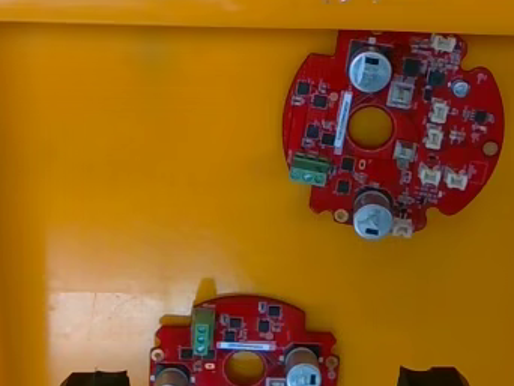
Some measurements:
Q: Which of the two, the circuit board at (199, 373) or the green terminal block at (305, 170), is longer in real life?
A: circuit board
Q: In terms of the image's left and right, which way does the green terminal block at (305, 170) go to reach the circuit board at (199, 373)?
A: left
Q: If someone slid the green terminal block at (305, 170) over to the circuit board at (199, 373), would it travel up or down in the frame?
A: down
